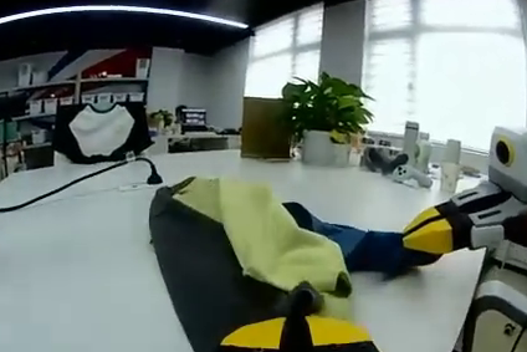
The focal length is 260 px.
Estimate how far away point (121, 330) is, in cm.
13.3
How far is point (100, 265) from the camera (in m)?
0.20
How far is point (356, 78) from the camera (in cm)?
259.5
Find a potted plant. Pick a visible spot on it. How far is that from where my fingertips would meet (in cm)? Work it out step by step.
Where the fingertips would meet: pixel (293, 301), depth ≈ 12.4 cm
Potted plant: pixel (327, 111), depth ≈ 93.0 cm
Ahead = object depth - fingertip depth = 93.0 - 12.4 = 80.6 cm
Right of the fingertips ≈ 11.0 cm
Down from the fingertips ≈ -38.4 cm
Straight-line distance = sqrt(ahead^2 + right^2 + down^2) = sqrt(80.6^2 + 11.0^2 + (-38.4)^2) = 90.0 cm
